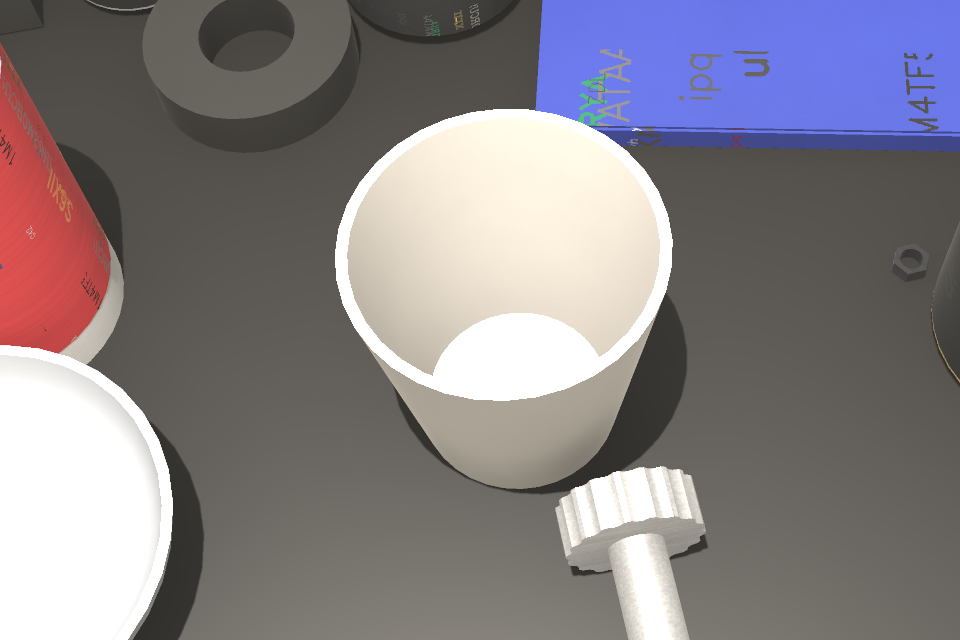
Distance of the nut at x=914, y=254 from the lens? Report lengths in centimeters. A rough figure will do.
Approximately 47 centimetres.
Is the point at x=33, y=162 nearer to the camera than the point at x=920, y=27, or the other way round?
Should be the point at x=33, y=162.
Need depth of the cup at x=507, y=286 from the camera. Report lengths in centimeters. A rough figure will do.
Close to 46 centimetres.
Find the distance between the cup at x=507, y=286 and the nut at x=914, y=254. Report lengths in centimeters. A rough figure will do.
I'd say 12 centimetres.
Work out whether the point at x=368, y=300 or the point at x=854, y=106 is the more distant one.
The point at x=854, y=106 is the more distant one.
What distance separates the point at x=33, y=162 from the point at x=443, y=294? Report lengths in centimeters. A rough figure will do.
I get 12 centimetres.
Depth of the point at x=680, y=422 from the viewer? Report lengths in centimeters. A rough figure will do.
The depth is 45 centimetres.
